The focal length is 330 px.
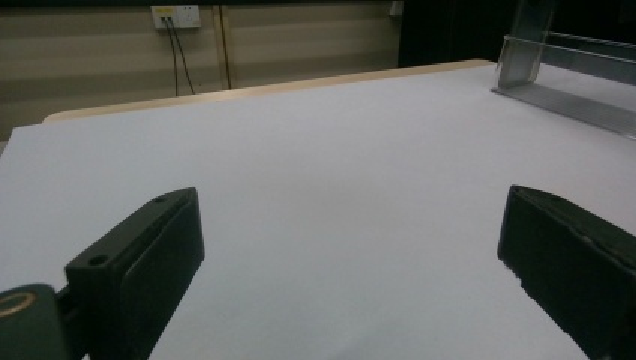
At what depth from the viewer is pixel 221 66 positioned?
142.0 cm

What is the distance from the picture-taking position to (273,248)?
20.2 centimetres

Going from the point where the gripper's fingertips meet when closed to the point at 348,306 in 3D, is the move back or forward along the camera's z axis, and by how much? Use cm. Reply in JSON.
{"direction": "forward", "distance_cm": 5.6}

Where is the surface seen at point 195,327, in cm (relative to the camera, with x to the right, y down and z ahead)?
(-6.0, 7.2, 15.8)

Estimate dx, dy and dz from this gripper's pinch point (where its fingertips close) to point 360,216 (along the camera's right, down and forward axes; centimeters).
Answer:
(2.0, 1.8, 11.6)

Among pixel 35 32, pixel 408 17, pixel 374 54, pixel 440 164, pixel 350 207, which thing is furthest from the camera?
pixel 374 54

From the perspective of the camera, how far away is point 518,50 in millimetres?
415

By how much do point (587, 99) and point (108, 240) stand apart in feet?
1.551

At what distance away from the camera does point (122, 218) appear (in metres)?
0.221

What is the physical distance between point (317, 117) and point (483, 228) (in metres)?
0.213

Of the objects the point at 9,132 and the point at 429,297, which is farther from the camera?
the point at 9,132

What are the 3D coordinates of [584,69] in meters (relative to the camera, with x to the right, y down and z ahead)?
(0.298, -0.124, 0.362)

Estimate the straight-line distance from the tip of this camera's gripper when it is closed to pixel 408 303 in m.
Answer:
0.090

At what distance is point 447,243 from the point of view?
209 mm

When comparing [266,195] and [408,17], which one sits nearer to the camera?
[266,195]

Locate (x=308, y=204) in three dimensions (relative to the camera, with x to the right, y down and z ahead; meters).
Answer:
(-0.007, 0.018, 0.238)

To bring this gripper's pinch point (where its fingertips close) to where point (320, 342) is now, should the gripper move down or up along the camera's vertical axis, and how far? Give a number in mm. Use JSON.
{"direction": "down", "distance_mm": 69}

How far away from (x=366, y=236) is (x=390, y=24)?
5.862ft

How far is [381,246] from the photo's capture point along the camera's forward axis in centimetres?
20.5

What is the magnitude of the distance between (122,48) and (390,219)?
1.349m

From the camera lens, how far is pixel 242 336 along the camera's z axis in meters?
0.155

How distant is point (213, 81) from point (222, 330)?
1.440 m

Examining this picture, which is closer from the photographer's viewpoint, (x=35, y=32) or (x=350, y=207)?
(x=350, y=207)

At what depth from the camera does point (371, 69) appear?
1823 mm

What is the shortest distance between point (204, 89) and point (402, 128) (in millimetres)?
1279

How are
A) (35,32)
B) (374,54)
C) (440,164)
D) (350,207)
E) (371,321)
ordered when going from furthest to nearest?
(374,54) → (35,32) → (440,164) → (350,207) → (371,321)

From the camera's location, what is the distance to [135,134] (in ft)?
1.058
